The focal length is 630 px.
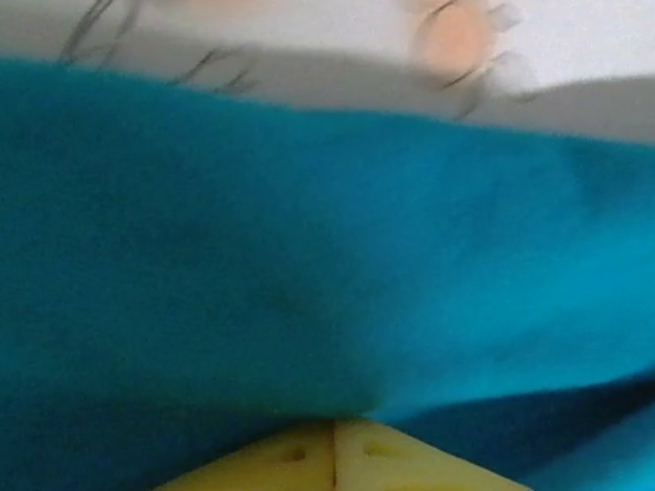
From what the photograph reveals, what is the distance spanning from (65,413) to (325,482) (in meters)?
0.031

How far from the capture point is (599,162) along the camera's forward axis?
0.094m

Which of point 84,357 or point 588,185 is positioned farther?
point 588,185

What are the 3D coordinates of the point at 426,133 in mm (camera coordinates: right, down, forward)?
(13, -15, 81)

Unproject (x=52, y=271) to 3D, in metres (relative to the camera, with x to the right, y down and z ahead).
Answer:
(-0.029, 0.003, 0.066)

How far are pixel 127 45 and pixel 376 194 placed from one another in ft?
0.111

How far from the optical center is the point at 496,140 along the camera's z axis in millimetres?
87

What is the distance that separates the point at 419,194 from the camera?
0.080 metres

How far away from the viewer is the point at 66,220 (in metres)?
0.065

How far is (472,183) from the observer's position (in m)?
0.084

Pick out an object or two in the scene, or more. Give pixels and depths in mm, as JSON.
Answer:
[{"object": "t-shirt", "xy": [288, 254], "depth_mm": 75}]

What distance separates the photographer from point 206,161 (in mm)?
69

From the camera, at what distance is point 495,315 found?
89 mm

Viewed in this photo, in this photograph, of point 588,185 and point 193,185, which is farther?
point 588,185

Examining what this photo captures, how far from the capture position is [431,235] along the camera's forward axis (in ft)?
0.268

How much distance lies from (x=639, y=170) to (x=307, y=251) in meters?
0.056

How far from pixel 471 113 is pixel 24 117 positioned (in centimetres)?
6.0
